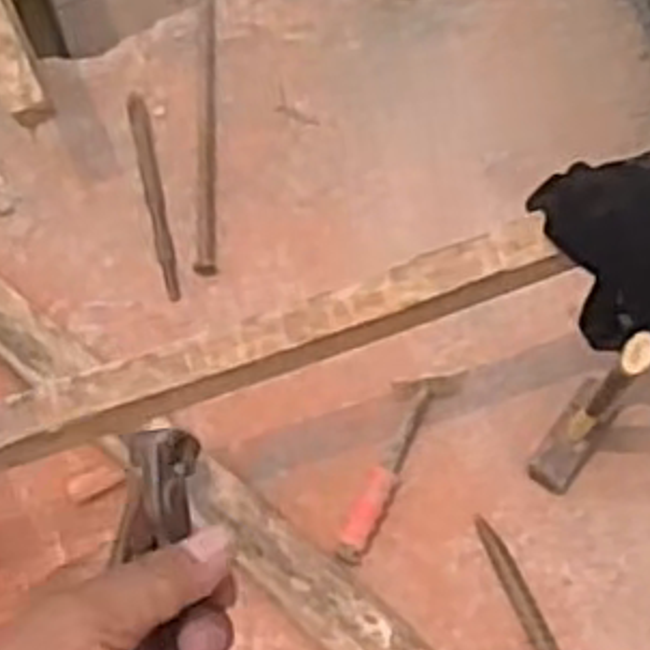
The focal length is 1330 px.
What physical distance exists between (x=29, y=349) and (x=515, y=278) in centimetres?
58.1

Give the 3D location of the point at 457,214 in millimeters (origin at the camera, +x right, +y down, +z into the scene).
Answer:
(150, -125, 1513)

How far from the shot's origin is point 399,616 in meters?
1.394

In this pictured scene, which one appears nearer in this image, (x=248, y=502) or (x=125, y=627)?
(x=125, y=627)

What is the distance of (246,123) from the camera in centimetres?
159.6

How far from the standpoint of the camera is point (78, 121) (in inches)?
62.91

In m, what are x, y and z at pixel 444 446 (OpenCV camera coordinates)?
(0.130, 0.133, 1.447)

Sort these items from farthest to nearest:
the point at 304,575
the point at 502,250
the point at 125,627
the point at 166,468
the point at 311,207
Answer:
the point at 311,207 → the point at 304,575 → the point at 502,250 → the point at 166,468 → the point at 125,627

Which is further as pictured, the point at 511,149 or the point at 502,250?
the point at 511,149

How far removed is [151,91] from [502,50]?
0.420 m

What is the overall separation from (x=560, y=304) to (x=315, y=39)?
1.409ft

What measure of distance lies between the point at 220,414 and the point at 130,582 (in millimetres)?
1011

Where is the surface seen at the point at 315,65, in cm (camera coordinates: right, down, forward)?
(-1.1, -30.8, 160.4)

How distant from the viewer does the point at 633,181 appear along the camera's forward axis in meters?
1.141

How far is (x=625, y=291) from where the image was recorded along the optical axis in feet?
3.864

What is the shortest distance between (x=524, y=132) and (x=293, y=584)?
0.589 metres

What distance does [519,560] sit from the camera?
4.611 feet

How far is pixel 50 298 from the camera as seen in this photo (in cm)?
153.0

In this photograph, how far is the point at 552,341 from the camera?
149.9cm

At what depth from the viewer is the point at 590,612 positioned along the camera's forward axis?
1.398 meters

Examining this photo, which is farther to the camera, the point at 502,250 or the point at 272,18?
the point at 272,18

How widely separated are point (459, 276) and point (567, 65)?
54.5 cm

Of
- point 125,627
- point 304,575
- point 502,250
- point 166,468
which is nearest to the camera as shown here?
point 125,627
